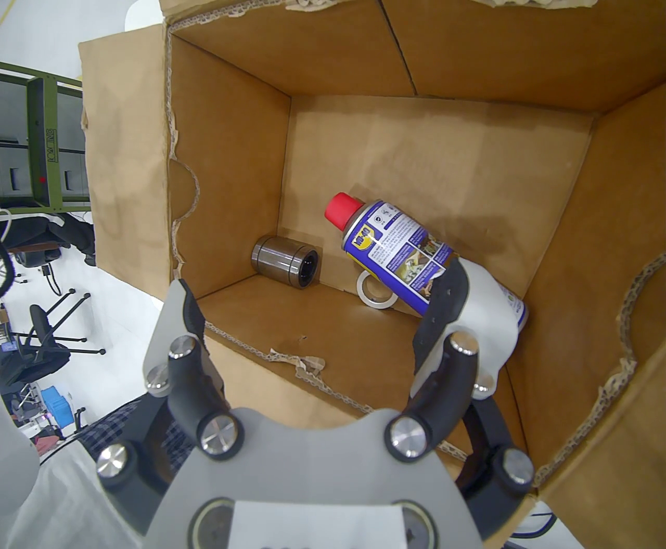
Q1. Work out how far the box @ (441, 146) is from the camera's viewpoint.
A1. Around 22.6 centimetres

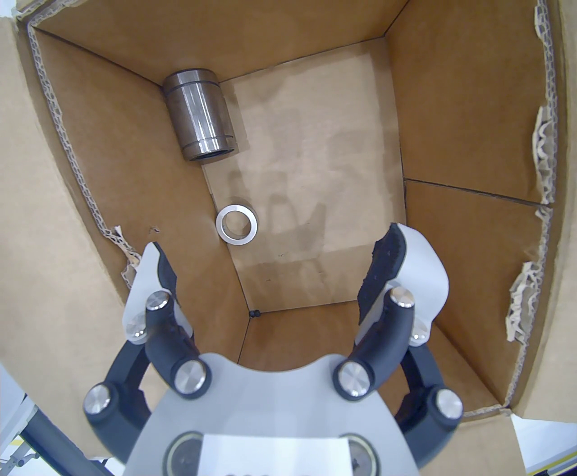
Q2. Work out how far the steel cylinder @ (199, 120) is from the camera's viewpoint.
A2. Around 18.4 centimetres

